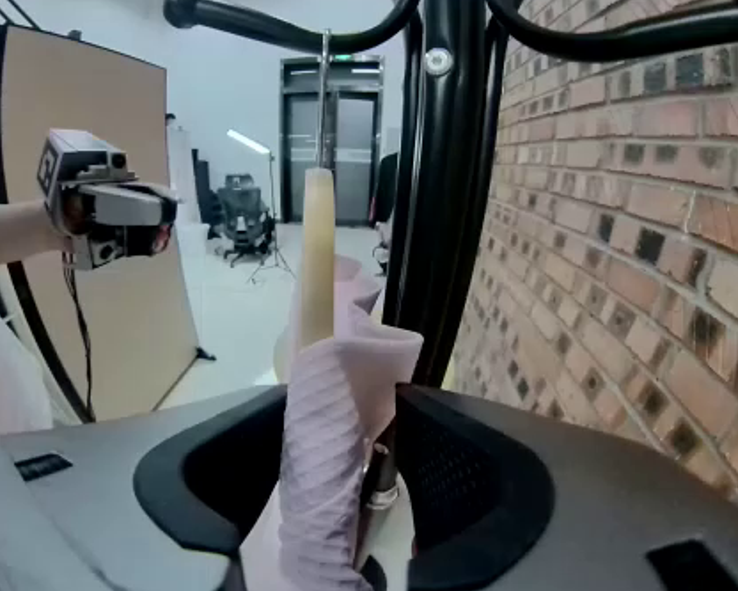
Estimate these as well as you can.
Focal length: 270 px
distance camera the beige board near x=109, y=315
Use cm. about 94.8 cm
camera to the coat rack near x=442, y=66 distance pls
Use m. about 0.088 m
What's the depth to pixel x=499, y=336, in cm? about 79.6 cm
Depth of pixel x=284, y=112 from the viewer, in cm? about 405.5 cm
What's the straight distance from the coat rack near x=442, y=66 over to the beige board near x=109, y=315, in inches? about 60.3 in
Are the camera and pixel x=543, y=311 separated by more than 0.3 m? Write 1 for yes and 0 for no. 1
